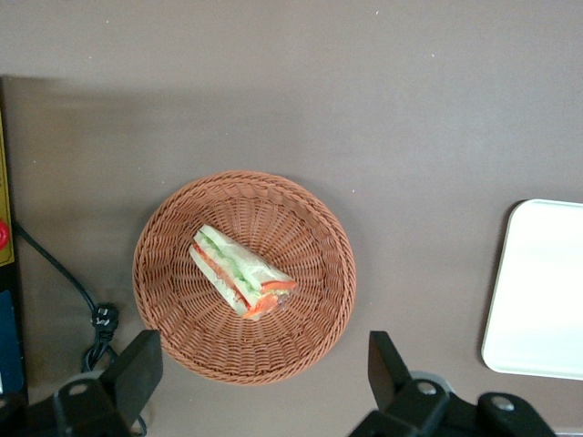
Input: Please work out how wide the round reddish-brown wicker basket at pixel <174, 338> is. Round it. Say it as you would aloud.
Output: Twenty-nine centimetres.
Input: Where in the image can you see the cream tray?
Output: <542, 291>
